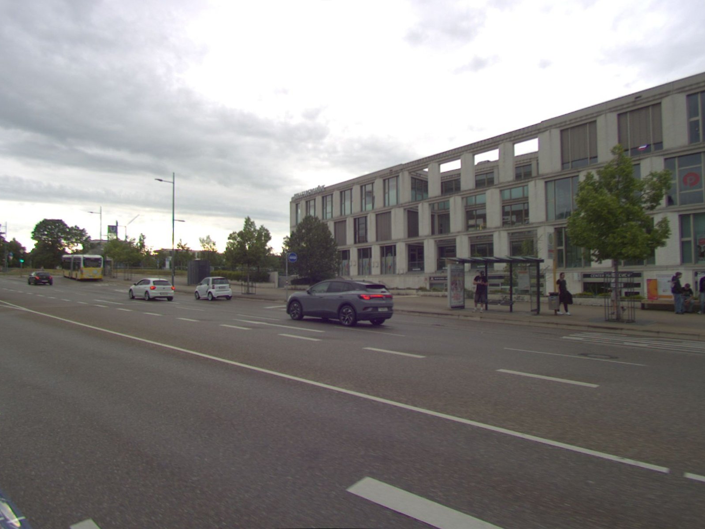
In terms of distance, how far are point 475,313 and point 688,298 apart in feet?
30.7

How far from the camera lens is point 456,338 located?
12.5 m

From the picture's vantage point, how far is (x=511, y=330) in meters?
15.2

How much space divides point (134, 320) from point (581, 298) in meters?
21.8

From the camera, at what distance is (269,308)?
2417cm

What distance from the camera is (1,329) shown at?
11451 mm

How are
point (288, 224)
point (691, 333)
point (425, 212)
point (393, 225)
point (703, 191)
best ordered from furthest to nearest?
point (288, 224)
point (393, 225)
point (425, 212)
point (703, 191)
point (691, 333)

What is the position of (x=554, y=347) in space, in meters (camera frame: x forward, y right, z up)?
(11.17, 4.97, -2.00)

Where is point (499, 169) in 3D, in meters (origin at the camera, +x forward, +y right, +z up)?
(50.25, 16.45, 10.41)

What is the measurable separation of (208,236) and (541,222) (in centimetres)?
4175

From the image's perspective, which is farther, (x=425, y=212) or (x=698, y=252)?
(x=425, y=212)

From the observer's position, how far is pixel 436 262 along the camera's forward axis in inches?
1870

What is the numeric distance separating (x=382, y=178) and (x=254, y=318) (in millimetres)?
39227

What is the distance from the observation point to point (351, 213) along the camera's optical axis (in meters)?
58.4

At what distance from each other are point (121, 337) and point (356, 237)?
157 ft

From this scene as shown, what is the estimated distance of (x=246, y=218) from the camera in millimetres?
33687

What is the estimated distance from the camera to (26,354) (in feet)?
25.8

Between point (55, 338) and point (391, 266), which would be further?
point (391, 266)

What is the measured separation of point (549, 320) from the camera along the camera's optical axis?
16.9m

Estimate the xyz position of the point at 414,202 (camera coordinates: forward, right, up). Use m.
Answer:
(49.31, 6.87, 6.75)

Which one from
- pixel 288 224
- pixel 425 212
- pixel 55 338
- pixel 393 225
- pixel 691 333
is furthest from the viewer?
pixel 288 224

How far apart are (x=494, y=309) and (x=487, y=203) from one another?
2269 centimetres

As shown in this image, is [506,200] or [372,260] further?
[372,260]
